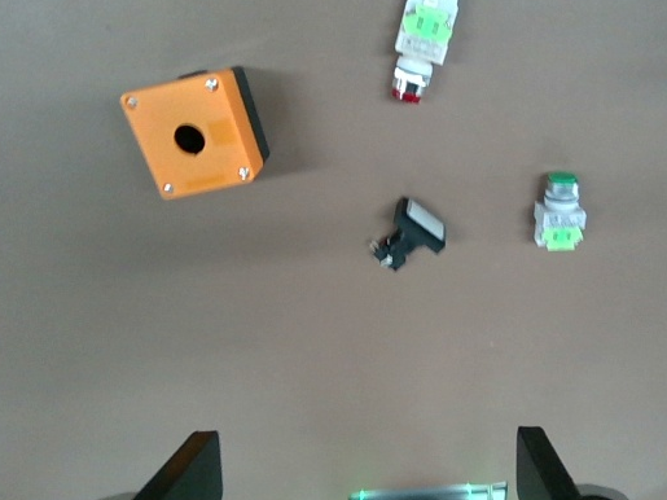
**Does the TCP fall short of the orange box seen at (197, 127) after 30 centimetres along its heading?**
No.

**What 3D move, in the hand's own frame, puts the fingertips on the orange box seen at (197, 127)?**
It's 13.6 centimetres left, 13.2 centimetres up and 20.0 centimetres forward.

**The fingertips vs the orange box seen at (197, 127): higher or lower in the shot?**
The fingertips are lower in the shot.

